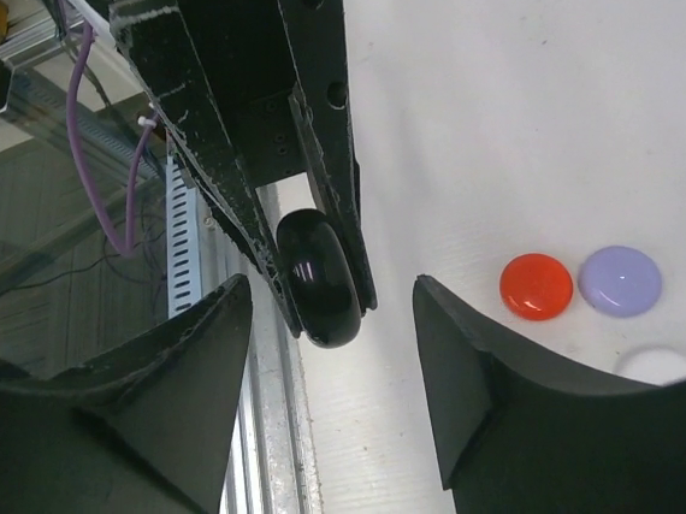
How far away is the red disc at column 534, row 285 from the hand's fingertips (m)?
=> 0.230 metres
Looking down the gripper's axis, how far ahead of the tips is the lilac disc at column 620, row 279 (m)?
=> 0.091 metres
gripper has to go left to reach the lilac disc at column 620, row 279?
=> no
